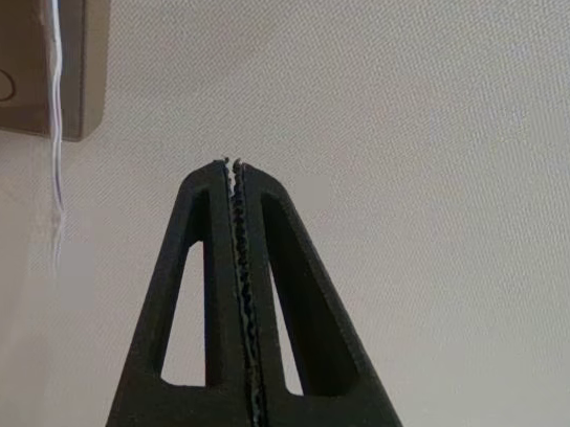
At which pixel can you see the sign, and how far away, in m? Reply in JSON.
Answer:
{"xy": [56, 104], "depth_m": 0.255}

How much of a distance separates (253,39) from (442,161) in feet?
0.28

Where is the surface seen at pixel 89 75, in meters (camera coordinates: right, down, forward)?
(-0.075, -0.053, 0.252)

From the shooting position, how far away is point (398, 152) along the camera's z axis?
0.27 m

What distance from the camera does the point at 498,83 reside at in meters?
0.24

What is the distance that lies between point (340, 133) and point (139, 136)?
8.1 centimetres

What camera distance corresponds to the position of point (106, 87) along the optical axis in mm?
263

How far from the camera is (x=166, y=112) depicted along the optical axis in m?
0.27

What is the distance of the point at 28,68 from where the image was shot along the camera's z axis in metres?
0.24

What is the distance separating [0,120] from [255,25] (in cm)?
11.1

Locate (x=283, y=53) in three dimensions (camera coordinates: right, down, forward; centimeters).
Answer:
(-0.2, -5.8, 25.0)

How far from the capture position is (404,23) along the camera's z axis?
0.24 m

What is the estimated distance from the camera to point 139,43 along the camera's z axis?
9.91 inches

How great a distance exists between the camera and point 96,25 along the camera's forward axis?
0.788ft
